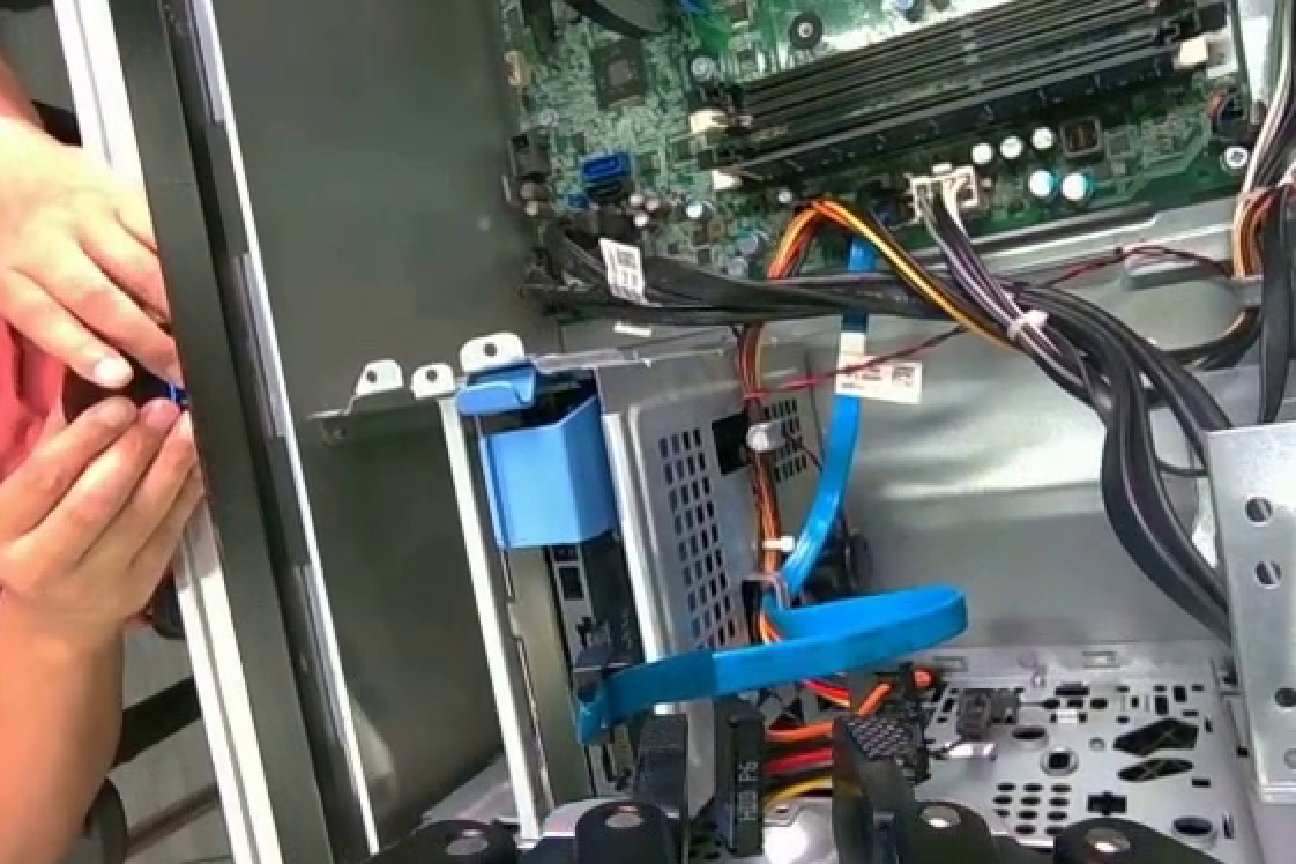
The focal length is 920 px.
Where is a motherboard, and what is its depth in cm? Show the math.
Location: (754, 24)
Edge pixels: (507, 57), (1237, 57)
Size in pixels = 1237 - 507 = 730 px
Real size ≈ 24.9 cm
Depth = focal length * real size / size in pixels = 920 * 24.9 / 730 = 31.4 cm
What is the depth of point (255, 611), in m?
0.222
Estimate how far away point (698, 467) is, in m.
0.242
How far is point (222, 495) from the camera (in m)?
0.222
